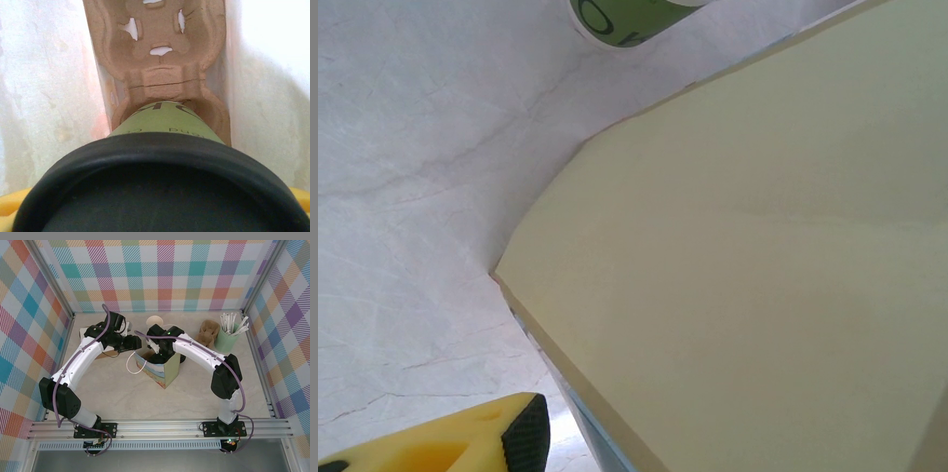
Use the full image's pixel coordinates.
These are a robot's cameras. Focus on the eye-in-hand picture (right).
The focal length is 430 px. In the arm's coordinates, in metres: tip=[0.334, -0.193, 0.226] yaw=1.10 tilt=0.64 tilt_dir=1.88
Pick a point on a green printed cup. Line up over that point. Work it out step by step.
Green printed cup: at (631, 13)
Where the gripper would land: (509, 304)
Offset right in the image: about 0.055 m
Offset up in the image: about 0.167 m
Image right, in the arm's axes = (cos(yaw), sin(yaw)) = (cos(1.10), sin(1.10)) = (0.454, 0.891)
Image up, in the arm's axes = (-sin(yaw), cos(yaw)) = (-0.891, 0.454)
Move = offset right * image right + offset up * image up = 0.055 * (0.454, 0.891) + 0.167 * (-0.891, 0.454) = (-0.124, 0.125) m
Target = tip + move = (0.334, -0.193) + (-0.124, 0.125) = (0.210, -0.068) m
Length of the move = sqrt((-0.124)^2 + 0.125^2) = 0.176 m
Lined up before the move (within 0.02 m)? 0.176 >= 0.02, so no
